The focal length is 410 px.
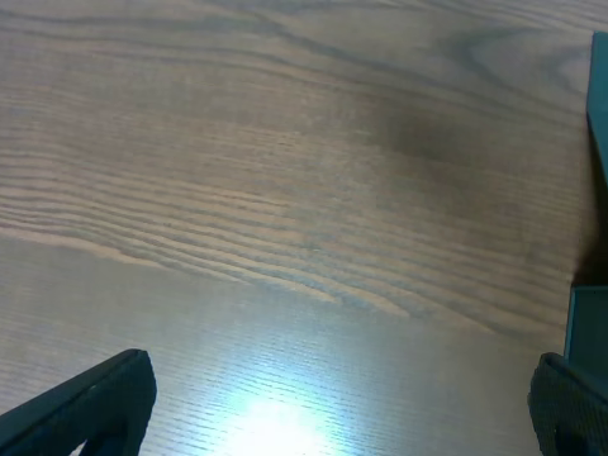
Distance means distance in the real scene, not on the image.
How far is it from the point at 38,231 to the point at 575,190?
0.488 meters

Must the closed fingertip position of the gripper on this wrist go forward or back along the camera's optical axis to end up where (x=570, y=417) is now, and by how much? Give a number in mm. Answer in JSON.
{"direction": "back", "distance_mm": 20}

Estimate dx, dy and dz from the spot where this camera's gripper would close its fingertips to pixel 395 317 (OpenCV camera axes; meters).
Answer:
(0.072, 0.043, 0.253)

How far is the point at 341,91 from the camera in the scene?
383 millimetres

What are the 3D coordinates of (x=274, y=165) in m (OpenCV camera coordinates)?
(-0.026, -0.057, 0.379)

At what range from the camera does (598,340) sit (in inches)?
11.42

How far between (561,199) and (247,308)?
0.294 m

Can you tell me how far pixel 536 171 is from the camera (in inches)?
13.85

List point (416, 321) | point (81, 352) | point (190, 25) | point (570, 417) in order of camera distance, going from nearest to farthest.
point (570, 417), point (416, 321), point (81, 352), point (190, 25)

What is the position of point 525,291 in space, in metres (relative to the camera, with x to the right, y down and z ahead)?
(0.191, 0.055, 0.338)

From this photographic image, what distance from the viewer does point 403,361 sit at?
1.122 ft

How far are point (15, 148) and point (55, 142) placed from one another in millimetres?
38

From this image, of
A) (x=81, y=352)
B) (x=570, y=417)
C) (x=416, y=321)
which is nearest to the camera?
(x=570, y=417)

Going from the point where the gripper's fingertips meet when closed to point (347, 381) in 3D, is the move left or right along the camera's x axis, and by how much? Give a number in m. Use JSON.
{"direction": "right", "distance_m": 0.030}

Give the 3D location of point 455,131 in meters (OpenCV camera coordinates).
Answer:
(0.139, -0.089, 0.365)

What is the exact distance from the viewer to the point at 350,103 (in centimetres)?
38.0

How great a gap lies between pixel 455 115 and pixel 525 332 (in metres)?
0.201

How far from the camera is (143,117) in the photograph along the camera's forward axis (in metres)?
0.400

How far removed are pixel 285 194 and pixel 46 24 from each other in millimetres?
298

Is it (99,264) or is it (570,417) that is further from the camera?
(99,264)

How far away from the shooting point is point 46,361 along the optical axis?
376 mm

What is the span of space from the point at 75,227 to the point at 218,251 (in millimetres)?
135

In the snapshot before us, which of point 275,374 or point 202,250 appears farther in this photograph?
point 202,250

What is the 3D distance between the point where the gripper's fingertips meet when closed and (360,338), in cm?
26.4

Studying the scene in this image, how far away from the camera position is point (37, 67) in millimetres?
420

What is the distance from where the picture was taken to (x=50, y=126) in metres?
0.409

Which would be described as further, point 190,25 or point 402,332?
point 190,25
